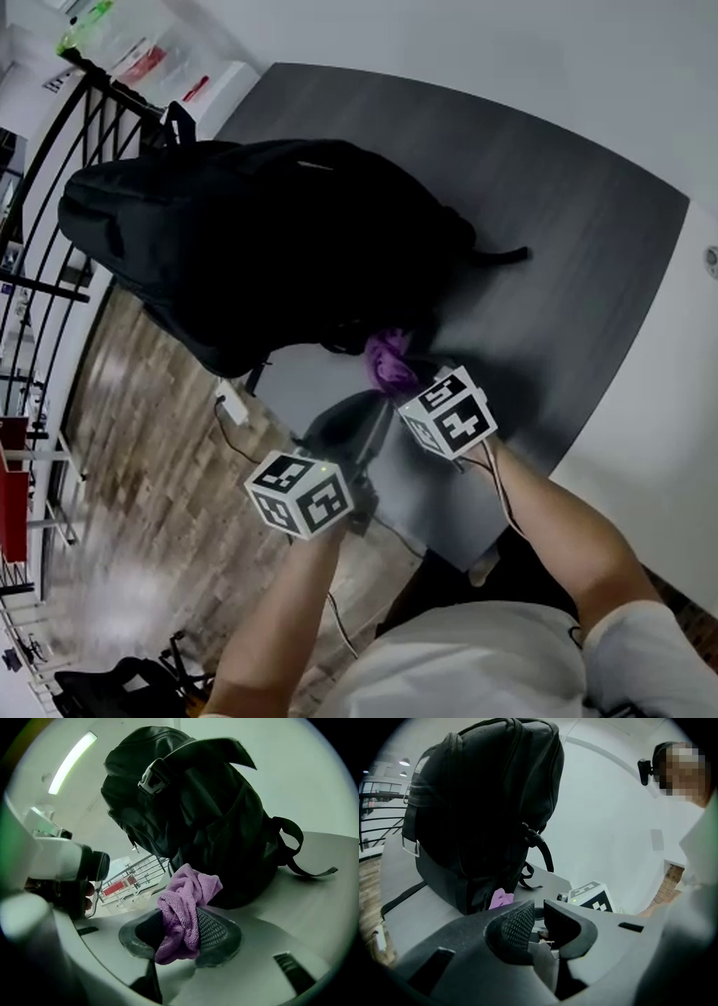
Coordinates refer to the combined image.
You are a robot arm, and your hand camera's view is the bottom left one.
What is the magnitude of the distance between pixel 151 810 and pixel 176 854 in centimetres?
9.2

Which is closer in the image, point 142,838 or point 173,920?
point 173,920

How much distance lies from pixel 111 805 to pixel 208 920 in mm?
249

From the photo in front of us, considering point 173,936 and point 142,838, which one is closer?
point 173,936

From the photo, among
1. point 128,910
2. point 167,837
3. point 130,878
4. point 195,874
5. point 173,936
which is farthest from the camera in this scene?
point 130,878

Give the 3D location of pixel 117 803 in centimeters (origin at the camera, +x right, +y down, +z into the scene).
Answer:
(-12.7, -11.9, 12.3)

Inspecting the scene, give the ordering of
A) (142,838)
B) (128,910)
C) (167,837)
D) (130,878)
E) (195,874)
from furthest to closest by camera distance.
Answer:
(130,878) → (128,910) → (142,838) → (167,837) → (195,874)

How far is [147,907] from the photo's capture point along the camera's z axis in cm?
31.1

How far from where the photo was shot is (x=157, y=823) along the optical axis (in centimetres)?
14.3

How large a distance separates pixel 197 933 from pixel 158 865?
3.32 meters

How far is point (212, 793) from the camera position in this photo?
0.09 m

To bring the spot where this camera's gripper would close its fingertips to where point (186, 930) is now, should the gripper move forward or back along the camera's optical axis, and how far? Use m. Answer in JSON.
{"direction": "back", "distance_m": 0.031}

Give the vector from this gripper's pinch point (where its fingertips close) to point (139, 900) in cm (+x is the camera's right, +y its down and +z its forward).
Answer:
(-133.3, 112.1, 229.9)

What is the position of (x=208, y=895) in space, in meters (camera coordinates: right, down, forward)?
(0.035, 0.041, 0.103)

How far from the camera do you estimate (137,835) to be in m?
0.18

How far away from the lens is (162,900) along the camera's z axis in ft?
0.29

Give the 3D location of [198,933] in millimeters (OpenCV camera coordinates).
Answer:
(19, 76, 76)

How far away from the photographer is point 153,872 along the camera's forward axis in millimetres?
3251

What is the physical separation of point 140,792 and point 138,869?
374.1cm

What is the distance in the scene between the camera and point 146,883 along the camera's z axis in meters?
3.28

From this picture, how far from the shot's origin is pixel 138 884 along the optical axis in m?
3.32

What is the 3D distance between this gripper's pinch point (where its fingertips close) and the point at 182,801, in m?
0.14

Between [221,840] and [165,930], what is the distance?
135 mm

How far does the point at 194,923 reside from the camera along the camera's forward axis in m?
0.08

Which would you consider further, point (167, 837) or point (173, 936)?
point (167, 837)

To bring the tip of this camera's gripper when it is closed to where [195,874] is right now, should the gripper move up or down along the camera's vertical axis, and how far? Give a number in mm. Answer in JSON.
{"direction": "up", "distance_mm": 38}
